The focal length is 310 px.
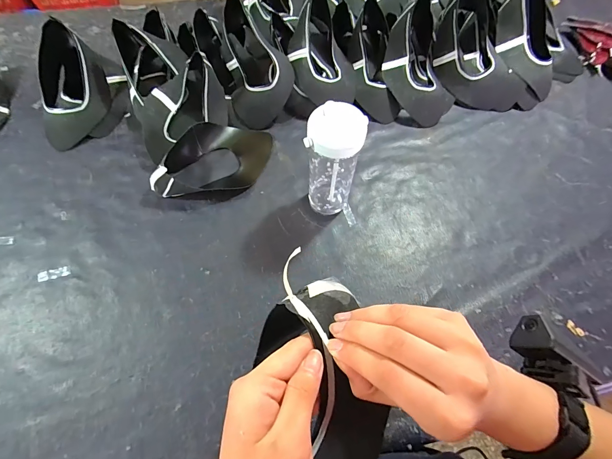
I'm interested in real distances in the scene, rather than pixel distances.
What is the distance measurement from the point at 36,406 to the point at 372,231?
60.5cm

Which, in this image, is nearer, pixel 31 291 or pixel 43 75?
pixel 31 291

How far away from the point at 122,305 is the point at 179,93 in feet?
1.529

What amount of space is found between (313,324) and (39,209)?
26.48 inches

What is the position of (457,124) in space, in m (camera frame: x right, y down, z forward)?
(0.359, -0.248, 0.740)

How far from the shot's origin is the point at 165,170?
1.913ft

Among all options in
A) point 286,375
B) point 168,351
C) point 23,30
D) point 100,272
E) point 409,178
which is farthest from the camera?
point 23,30

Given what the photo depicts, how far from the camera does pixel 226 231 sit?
23.67 inches

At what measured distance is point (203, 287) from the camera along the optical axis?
54.9 cm

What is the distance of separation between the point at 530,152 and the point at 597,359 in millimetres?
426

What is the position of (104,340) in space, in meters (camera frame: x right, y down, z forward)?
(-0.326, 0.179, 0.507)

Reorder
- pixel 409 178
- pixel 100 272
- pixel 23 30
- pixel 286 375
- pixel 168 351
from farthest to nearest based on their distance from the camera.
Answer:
1. pixel 23 30
2. pixel 409 178
3. pixel 100 272
4. pixel 168 351
5. pixel 286 375

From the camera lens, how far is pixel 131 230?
0.598 m

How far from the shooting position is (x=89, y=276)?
559 mm

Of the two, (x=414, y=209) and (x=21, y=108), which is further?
(x=21, y=108)

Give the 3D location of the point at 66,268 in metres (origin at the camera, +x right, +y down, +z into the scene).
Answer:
(-0.432, 0.071, 0.564)

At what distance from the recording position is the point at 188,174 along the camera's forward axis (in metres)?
0.662

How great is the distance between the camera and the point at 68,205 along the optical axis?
62.6 centimetres

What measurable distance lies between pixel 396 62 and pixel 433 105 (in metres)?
0.129

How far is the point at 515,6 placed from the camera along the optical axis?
2.339 ft

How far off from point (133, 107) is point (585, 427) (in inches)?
34.45

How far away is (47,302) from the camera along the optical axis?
1.751 feet
